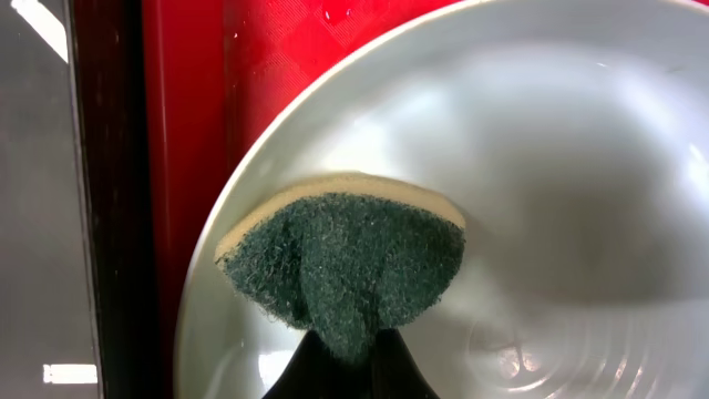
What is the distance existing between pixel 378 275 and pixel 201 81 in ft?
0.212

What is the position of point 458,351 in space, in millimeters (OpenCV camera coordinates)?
(31, 46, 108)

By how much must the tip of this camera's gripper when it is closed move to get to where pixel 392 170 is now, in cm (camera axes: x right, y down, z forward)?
(1.1, -4.2, 0.4)

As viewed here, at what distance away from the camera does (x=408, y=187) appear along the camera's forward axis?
0.099 meters

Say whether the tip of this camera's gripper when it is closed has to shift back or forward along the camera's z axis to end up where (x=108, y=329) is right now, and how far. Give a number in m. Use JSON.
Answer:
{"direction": "back", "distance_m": 0.033}

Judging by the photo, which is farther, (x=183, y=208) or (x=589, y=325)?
(x=589, y=325)

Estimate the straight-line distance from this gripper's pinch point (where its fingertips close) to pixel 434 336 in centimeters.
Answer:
2.8

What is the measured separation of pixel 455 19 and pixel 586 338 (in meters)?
0.102

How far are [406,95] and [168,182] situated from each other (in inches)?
2.47

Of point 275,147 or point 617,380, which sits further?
point 617,380

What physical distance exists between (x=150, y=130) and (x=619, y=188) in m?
0.127

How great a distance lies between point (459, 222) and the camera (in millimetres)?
100

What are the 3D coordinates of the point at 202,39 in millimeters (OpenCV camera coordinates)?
(-38, -40, 88)

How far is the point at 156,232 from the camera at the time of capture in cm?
8.4

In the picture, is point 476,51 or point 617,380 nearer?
point 476,51

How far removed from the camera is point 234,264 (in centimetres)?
8.5

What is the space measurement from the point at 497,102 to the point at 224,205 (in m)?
0.076

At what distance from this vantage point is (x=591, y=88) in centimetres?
9.7

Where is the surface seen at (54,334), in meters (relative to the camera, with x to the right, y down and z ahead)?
(-0.084, 0.037, 0.099)

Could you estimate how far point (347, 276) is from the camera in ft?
0.273

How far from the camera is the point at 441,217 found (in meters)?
0.092

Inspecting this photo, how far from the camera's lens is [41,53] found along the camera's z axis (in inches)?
3.50

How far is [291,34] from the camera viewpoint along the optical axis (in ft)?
0.310

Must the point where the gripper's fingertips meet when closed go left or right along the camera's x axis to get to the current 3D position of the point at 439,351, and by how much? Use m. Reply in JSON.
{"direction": "right", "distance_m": 0.026}

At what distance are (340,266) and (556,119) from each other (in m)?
0.072
